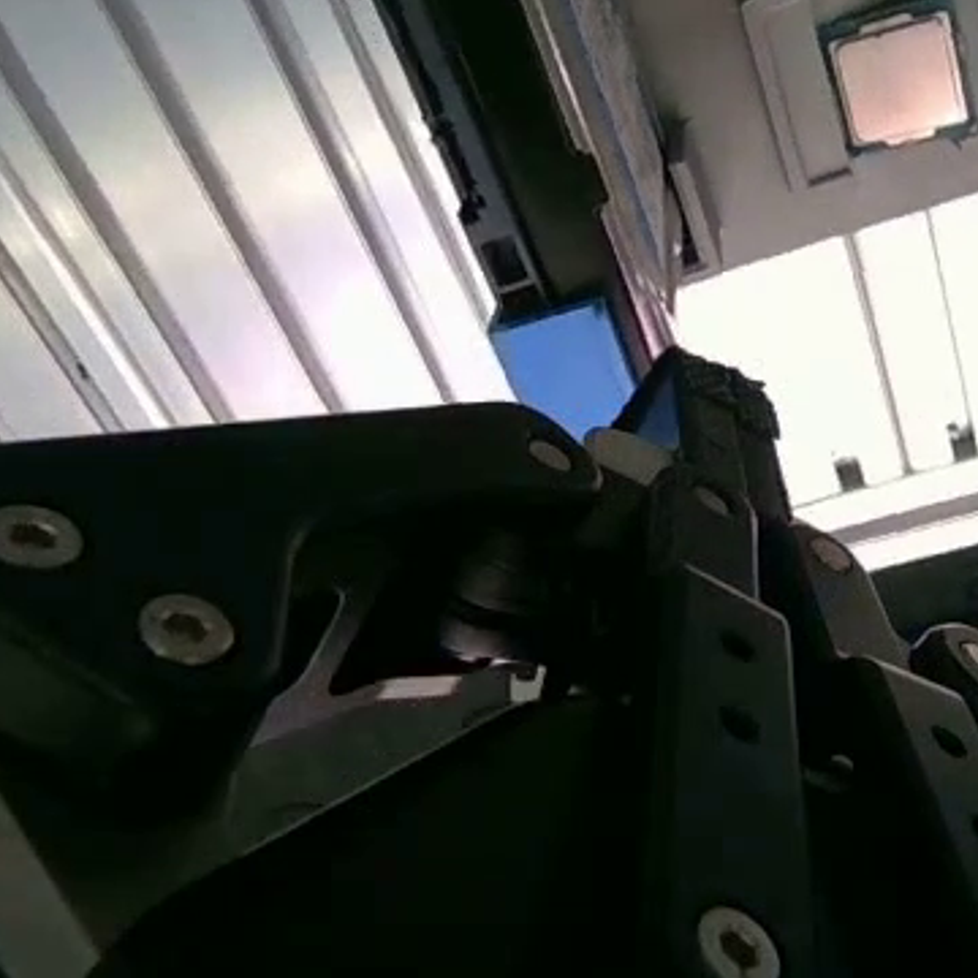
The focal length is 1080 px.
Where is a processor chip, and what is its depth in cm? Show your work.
Pixel: (897, 69)
Opposite edges: (885, 16), (915, 140)
Span in the image = sqrt((915 - 885)**2 + (140 - 16)**2) = 128 px
Physical span ~ 3.4 cm
Depth = focal length * physical span / span in the image = 1080 * 3.4 / 128 = 28.7 cm
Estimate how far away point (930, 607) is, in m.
1.414
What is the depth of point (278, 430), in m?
0.095
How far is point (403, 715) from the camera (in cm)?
9.7
